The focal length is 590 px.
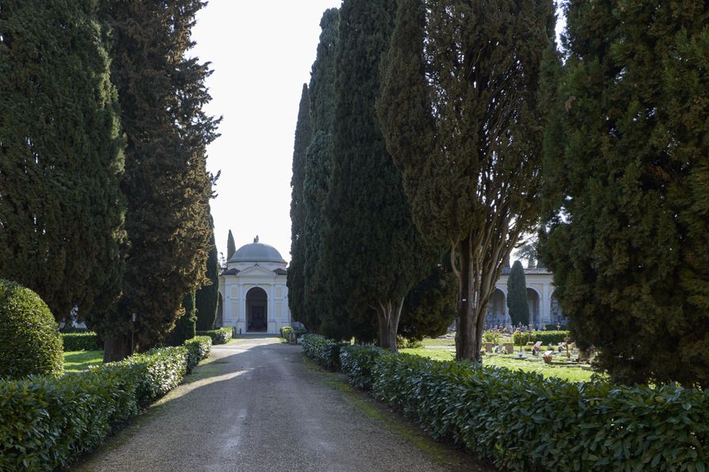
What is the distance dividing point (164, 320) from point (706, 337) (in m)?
12.2

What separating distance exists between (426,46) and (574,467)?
26.9ft

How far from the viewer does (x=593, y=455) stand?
210 inches

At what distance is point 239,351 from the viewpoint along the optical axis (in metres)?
28.7

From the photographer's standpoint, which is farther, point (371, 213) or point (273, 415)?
point (371, 213)

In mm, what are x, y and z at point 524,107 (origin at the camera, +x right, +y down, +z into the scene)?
(2836, -2236, 10775)

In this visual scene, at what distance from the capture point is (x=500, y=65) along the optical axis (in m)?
10.8

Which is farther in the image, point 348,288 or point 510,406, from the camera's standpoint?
point 348,288

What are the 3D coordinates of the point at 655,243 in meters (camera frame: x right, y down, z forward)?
(2.69, 0.06, 5.99)

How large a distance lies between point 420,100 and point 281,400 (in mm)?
6310

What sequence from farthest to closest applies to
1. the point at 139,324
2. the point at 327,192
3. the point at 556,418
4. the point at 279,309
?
the point at 279,309 → the point at 327,192 → the point at 139,324 → the point at 556,418

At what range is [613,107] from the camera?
6.40 metres

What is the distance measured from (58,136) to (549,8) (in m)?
8.94

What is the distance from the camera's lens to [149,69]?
43.9 ft

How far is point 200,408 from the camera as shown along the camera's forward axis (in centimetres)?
1012

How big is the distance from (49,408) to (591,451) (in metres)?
5.04

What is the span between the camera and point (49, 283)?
29.6ft

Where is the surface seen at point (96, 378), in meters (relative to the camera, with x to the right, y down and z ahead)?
(-3.46, 1.91, 7.42)

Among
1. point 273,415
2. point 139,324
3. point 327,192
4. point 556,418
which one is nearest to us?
point 556,418

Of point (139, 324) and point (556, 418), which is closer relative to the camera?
point (556, 418)

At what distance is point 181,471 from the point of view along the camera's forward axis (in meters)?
6.03

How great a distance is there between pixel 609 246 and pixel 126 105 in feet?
36.2

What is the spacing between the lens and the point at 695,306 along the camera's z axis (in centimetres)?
591
